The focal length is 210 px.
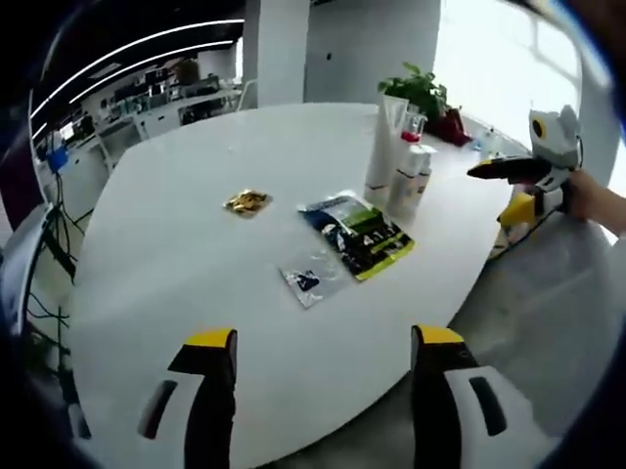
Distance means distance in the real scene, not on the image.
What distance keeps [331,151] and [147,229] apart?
0.465 meters

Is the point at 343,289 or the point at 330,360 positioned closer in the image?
the point at 330,360

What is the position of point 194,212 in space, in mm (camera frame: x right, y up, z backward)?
(-216, 38, -315)

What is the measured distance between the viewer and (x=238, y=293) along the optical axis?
221 mm

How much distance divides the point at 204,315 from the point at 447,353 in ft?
0.747

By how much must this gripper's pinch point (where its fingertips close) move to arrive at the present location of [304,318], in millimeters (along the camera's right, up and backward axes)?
(-11, -38, -83)

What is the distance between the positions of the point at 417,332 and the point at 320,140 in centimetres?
59.4

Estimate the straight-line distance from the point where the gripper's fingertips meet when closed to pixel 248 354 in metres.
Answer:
0.106

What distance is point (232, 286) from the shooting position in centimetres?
22.6

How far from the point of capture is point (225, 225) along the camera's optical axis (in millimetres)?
298

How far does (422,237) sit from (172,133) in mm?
1043

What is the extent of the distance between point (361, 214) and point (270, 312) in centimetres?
20.6

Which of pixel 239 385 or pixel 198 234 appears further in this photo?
pixel 198 234

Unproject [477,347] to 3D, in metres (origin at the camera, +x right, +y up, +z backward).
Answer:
(0.204, -0.144, -0.174)

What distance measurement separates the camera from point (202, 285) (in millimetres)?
222

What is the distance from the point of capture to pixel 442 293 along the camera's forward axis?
0.764 feet

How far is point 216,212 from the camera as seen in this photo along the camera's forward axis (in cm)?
31.8

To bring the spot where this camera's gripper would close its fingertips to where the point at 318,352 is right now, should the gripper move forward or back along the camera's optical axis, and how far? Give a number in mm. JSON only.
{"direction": "forward", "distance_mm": 57}

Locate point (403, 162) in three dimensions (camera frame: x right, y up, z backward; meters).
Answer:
(0.127, 0.107, -0.277)

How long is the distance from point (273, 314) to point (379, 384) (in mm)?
133

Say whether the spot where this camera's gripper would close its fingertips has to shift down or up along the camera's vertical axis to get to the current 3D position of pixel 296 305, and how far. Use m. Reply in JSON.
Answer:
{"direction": "down", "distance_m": 0.027}

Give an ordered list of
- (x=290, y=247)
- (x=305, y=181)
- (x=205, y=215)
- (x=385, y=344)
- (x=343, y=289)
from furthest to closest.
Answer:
(x=305, y=181) > (x=205, y=215) > (x=290, y=247) > (x=343, y=289) > (x=385, y=344)

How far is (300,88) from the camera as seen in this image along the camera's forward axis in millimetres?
2511

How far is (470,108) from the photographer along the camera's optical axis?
4.823ft

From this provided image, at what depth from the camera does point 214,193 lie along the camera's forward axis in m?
0.356

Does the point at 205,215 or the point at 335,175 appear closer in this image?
the point at 205,215

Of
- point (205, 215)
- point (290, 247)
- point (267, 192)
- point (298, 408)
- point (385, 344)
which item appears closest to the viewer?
point (298, 408)
